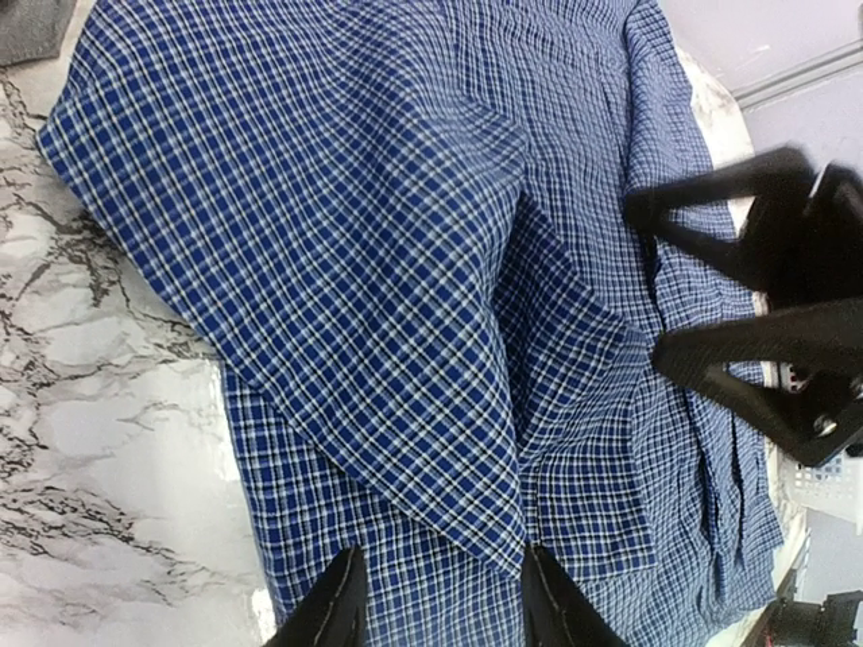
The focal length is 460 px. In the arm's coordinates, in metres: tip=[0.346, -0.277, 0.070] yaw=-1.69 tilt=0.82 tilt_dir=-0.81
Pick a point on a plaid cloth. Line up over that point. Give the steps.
Plaid cloth: pixel (370, 192)
Where the gripper would land: (347, 519)
Offset right in the picture ≈ 0.000 m
Offset up in the picture ≈ 0.107 m
Picture right, in the arm's axes = (cos(yaw), sin(yaw)) = (cos(-1.69), sin(-1.69)) = (-0.119, -0.993)
Picture up, in the arm's axes = (-sin(yaw), cos(yaw)) = (0.993, -0.119)
Move = offset right * picture right + offset up * picture up = 0.000 * (-0.119, -0.993) + 0.107 * (0.993, -0.119) = (0.106, -0.013) m
New position = tip + move = (0.346, -0.277) + (0.106, -0.013) = (0.452, -0.290) m
Distance to move = sqrt(0.106^2 + (-0.013)^2) = 0.107 m
Already lined up (within 0.02 m)? 0.107 >= 0.02, so no
